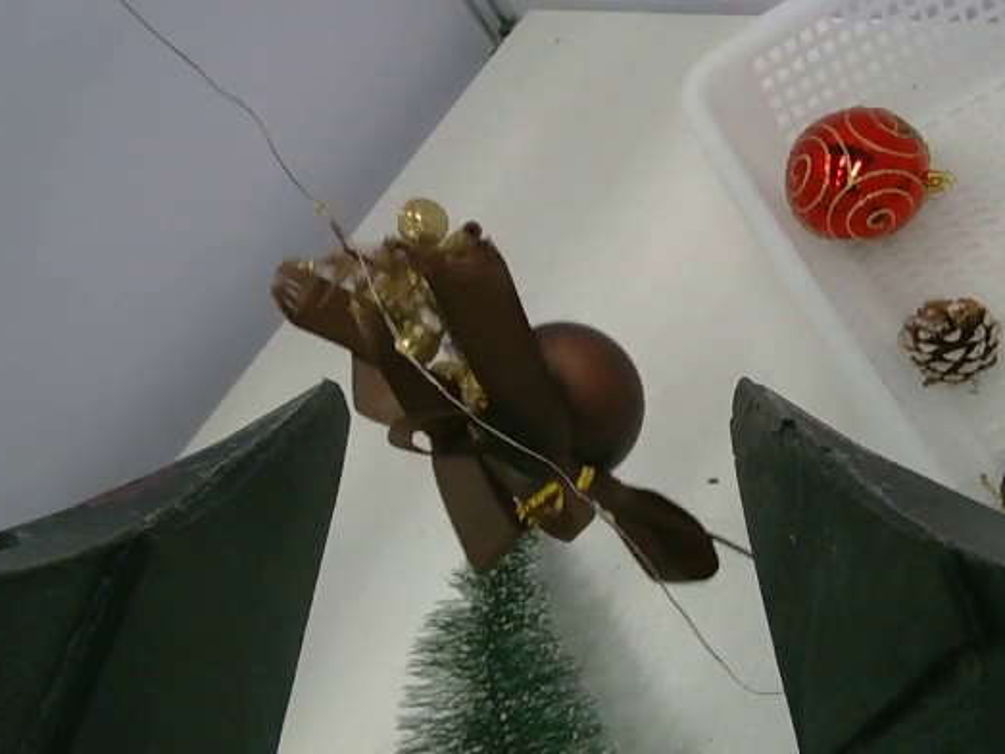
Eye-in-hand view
### When packing a bag, which of the pine cone or the red bauble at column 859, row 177 is the bulkier item to fit in?
The red bauble.

### If both were equally far from the lens, would the red bauble block less of the view behind it than the pine cone?
No.

### Is the red bauble neither left of the centre nor in the exact middle of the photo?
Yes.

